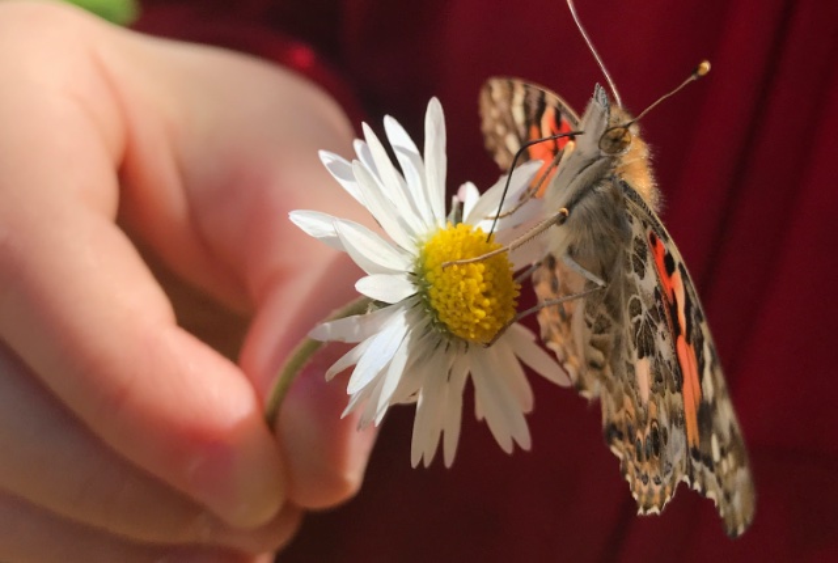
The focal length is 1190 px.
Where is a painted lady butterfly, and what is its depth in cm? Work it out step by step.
Pixel: (625, 300)
Edges: (530, 84), (735, 536)
Apparent size = √((735 − 530)² + (536 − 84)²) = 496 px
True size ≈ 3.9 cm
Depth = focal length × true size / apparent size = 1190 × 3.9 / 496 = 9.4 cm
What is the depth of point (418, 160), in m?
0.10
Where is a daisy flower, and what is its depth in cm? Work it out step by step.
Pixel: (432, 295)
Edges: (388, 117), (451, 462)
Apparent size = √((451 − 388)² + (462 − 117)²) = 351 px
True size ≈ 2.8 cm
Depth = focal length × true size / apparent size = 1190 × 2.8 / 351 = 9.5 cm
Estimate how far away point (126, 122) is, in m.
0.12
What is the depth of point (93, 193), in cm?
10.9
